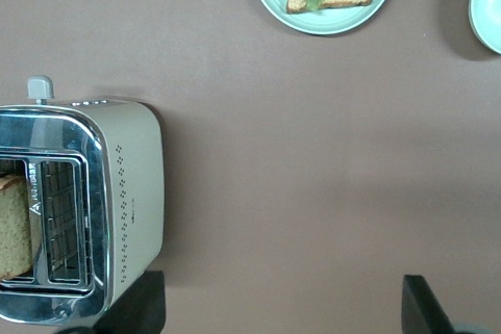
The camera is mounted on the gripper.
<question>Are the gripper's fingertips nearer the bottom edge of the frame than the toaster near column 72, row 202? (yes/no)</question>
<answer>Yes.</answer>
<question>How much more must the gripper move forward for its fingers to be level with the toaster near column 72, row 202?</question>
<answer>29.3 cm.</answer>
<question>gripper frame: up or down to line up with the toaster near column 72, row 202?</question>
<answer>Down.</answer>
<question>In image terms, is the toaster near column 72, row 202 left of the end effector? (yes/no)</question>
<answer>Yes.</answer>
